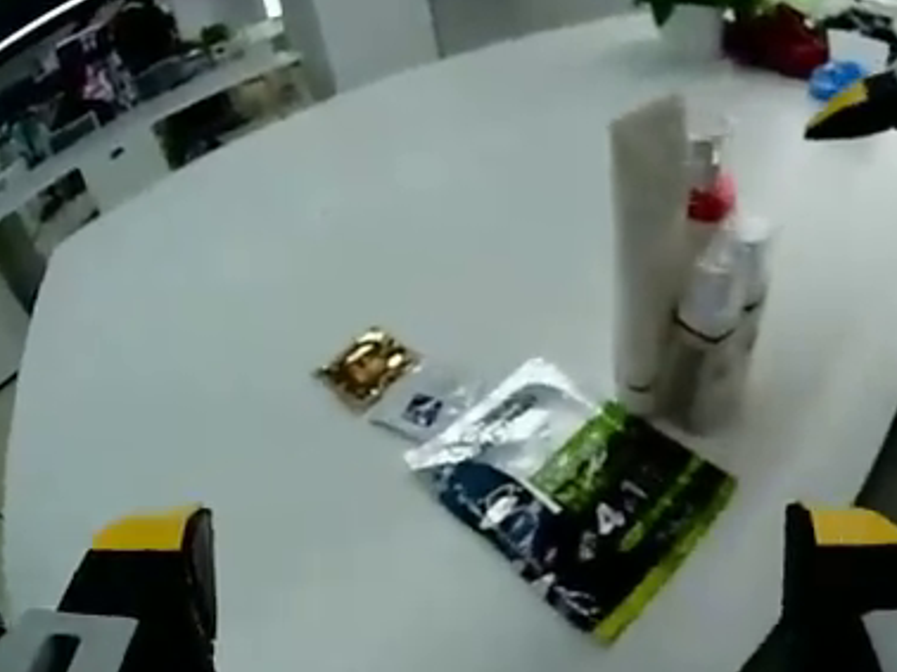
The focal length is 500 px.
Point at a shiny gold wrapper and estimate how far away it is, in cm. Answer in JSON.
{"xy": [373, 359], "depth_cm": 37.4}
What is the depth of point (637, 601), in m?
0.204
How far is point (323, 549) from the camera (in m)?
0.255
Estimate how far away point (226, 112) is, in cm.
279.9
